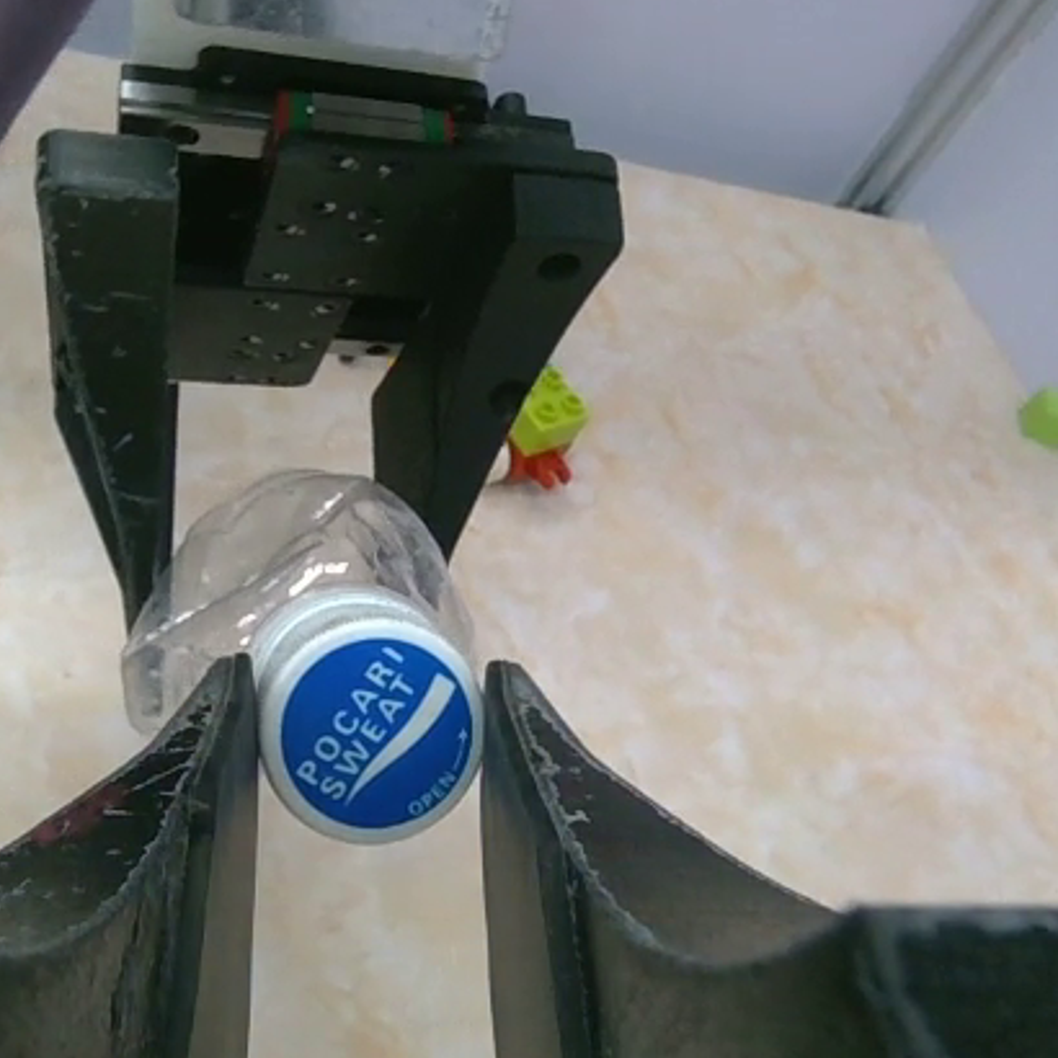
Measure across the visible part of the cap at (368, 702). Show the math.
Physical size: about 3.2 cm
Edges: (360, 589), (379, 842)
Size in pixels = sqrt((379 - 360)^2 + (842 - 589)^2) = 254 px
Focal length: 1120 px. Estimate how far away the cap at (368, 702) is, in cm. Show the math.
Distance = focal length * physical size / size in pixels = 1120 * 3.2 / 254 = 14.1 cm
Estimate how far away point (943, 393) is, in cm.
72.4
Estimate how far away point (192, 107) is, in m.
0.181
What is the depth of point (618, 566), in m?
0.535
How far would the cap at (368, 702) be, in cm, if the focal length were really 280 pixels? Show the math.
Distance = focal length * physical size / size in pixels = 280 * 3.2 / 254 = 3.5 cm
